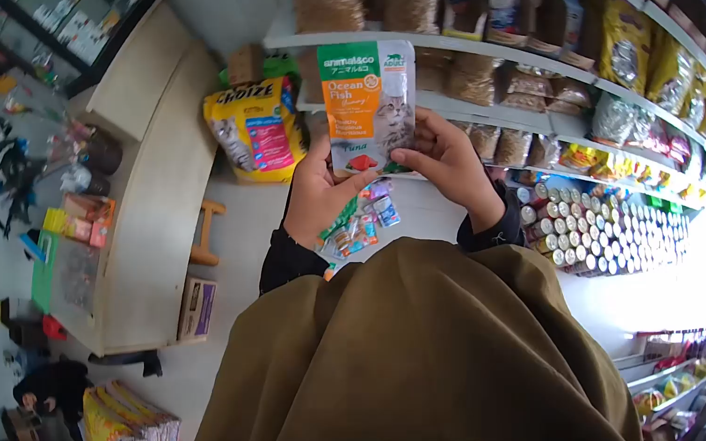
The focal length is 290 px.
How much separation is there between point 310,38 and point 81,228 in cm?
89.8

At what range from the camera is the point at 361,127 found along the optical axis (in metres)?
0.287

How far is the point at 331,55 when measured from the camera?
0.246 meters

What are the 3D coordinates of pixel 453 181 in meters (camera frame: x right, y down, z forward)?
(0.106, -0.041, 0.290)

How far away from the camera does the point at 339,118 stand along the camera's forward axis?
0.925ft

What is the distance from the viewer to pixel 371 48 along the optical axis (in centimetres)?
24.2

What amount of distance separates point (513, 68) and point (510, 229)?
2.230 ft

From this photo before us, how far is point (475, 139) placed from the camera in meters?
0.956

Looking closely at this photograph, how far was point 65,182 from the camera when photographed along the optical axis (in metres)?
0.574

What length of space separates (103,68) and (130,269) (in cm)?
70.8

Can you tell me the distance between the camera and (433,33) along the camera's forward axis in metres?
0.526

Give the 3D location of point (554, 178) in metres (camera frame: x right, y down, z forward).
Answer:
(0.973, -0.195, 1.134)

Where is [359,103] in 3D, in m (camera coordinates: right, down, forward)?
(0.008, -0.115, 0.271)

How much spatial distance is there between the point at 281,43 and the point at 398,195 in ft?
3.034

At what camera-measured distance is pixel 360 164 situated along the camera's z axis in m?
0.316

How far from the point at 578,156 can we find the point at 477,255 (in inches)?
38.66

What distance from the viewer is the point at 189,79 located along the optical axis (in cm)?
97.6

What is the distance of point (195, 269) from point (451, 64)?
1.335 m
